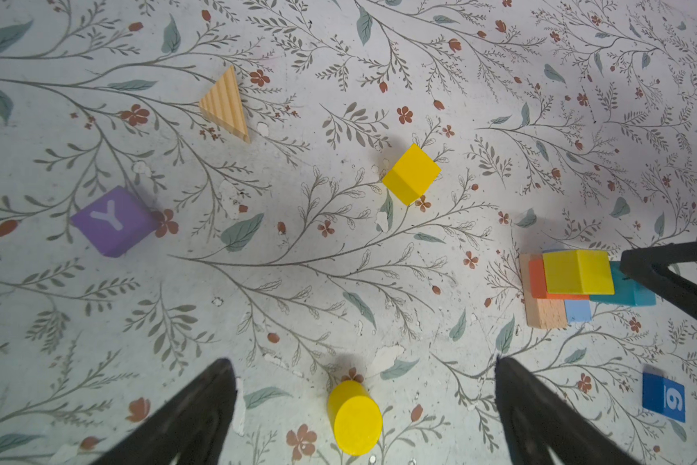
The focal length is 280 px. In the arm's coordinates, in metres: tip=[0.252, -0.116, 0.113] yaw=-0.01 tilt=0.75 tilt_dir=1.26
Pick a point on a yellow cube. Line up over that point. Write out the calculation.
Yellow cube: at (414, 172)
Where the gripper would land: (325, 330)
Gap right in the image ≈ 0.061 m
Gap up in the image ≈ 0.109 m
Image right, in the arm's axes = (cos(yaw), sin(yaw)) = (cos(-0.01), sin(-0.01)) = (1.000, -0.010)
Image up, in the arm's axes = (-sin(yaw), cos(yaw)) = (0.010, 1.000)
Move = gap right × image right + gap up × image up = 0.061 × (1.000, -0.010) + 0.109 × (0.010, 1.000) = (0.062, 0.108) m
Goal = tip + move = (0.252, -0.116) + (0.062, 0.108) = (0.314, -0.008) m
Length of the move = √(0.062² + 0.108²) = 0.125 m
Lined up before moving (within 0.02 m)? 0.125 ≥ 0.02, so no
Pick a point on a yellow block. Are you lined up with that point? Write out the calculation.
Yellow block: at (354, 411)
Where the gripper would land: (325, 330)
Gap right in the image ≈ 0.015 m
Gap up in the image ≈ -0.040 m
Image right, in the arm's axes = (cos(yaw), sin(yaw)) = (cos(-0.01), sin(-0.01)) = (1.000, -0.010)
Image up, in the arm's axes = (-sin(yaw), cos(yaw)) = (0.010, 1.000)
Move = gap right × image right + gap up × image up = 0.015 × (1.000, -0.010) + (-0.040) × (0.010, 1.000) = (0.015, -0.040) m
Goal = tip + move = (0.252, -0.116) + (0.015, -0.040) = (0.267, -0.156) m
Length of the move = √(0.015² + (-0.040)²) = 0.043 m
Lined up (within 0.02 m)? 0.043 ≥ 0.02, so no
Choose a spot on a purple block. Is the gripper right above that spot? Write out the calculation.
Purple block: at (116, 221)
Where the gripper would land: (325, 330)
Gap right in the image ≈ -0.129 m
Gap up in the image ≈ 0.066 m
Image right, in the arm's axes = (cos(yaw), sin(yaw)) = (cos(-0.01), sin(-0.01)) = (1.000, -0.010)
Image up, in the arm's axes = (-sin(yaw), cos(yaw)) = (0.010, 1.000)
Move = gap right × image right + gap up × image up = -0.129 × (1.000, -0.010) + 0.066 × (0.010, 1.000) = (-0.128, 0.067) m
Goal = tip + move = (0.252, -0.116) + (-0.128, 0.067) = (0.124, -0.049) m
Length of the move = √((-0.128)² + 0.067²) = 0.144 m
Lined up (within 0.02 m)? 0.144 ≥ 0.02, so no
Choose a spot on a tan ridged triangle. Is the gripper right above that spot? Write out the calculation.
Tan ridged triangle: at (220, 107)
Where the gripper would land: (325, 330)
Gap right in the image ≈ -0.080 m
Gap up in the image ≈ 0.147 m
Image right, in the arm's axes = (cos(yaw), sin(yaw)) = (cos(-0.01), sin(-0.01)) = (1.000, -0.010)
Image up, in the arm's axes = (-sin(yaw), cos(yaw)) = (0.010, 1.000)
Move = gap right × image right + gap up × image up = -0.080 × (1.000, -0.010) + 0.147 × (0.010, 1.000) = (-0.079, 0.148) m
Goal = tip + move = (0.252, -0.116) + (-0.079, 0.148) = (0.173, 0.032) m
Length of the move = √((-0.079)² + 0.148²) = 0.168 m
Lined up (within 0.02 m)? 0.168 ≥ 0.02, so no
